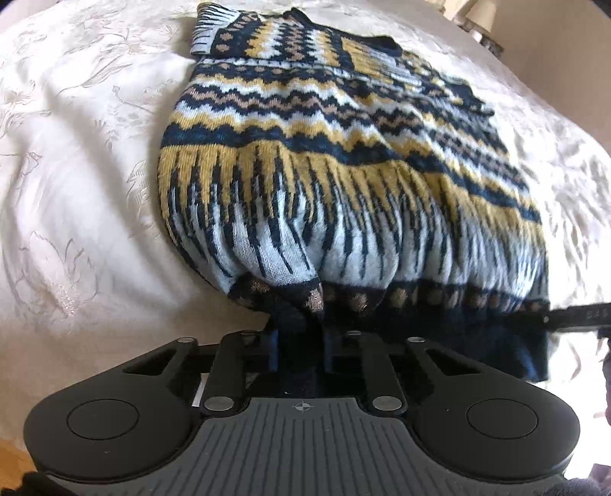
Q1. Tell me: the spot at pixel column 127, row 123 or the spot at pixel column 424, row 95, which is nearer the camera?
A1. the spot at pixel column 127, row 123

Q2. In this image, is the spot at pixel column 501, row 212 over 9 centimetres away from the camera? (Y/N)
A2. Y

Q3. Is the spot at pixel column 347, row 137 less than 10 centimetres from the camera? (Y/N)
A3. N

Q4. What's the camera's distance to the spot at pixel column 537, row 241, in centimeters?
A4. 22.1 centimetres

